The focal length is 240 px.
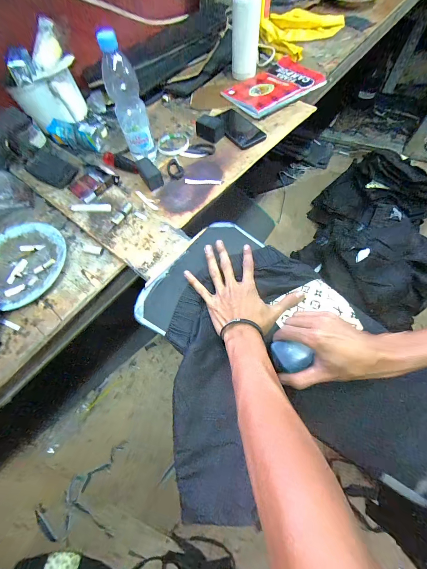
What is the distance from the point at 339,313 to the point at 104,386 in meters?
1.107

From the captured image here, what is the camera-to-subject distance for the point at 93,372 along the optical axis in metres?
1.141

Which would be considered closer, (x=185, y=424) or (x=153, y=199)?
(x=185, y=424)

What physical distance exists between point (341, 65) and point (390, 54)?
1.062m

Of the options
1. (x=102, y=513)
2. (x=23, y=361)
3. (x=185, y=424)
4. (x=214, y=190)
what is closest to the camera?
(x=185, y=424)

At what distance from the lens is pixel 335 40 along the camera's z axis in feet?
2.611

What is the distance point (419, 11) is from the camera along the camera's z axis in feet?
3.925

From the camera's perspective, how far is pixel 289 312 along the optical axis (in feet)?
1.364

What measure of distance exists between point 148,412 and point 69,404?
344 mm

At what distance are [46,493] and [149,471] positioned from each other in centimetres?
40.8

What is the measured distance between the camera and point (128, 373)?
3.848ft

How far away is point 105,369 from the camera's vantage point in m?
1.156

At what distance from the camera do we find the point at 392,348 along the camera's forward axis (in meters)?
0.298

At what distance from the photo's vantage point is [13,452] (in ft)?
3.282

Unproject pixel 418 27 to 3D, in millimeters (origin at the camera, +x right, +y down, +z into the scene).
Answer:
(1102, -1384, 1316)

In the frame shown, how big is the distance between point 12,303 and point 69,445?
0.901m

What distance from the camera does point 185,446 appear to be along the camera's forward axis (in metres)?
0.358

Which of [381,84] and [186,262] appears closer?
[186,262]

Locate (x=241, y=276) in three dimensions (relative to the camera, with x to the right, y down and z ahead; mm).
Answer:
(49, -14, 436)

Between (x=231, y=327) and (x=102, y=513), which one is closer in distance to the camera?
(x=231, y=327)

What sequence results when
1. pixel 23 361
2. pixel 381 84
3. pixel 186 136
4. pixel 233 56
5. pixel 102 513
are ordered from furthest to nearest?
pixel 381 84 → pixel 102 513 → pixel 233 56 → pixel 186 136 → pixel 23 361

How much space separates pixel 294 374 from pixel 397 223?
2.676ft

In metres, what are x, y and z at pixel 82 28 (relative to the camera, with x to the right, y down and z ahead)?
(-0.358, -0.700, 0.668)
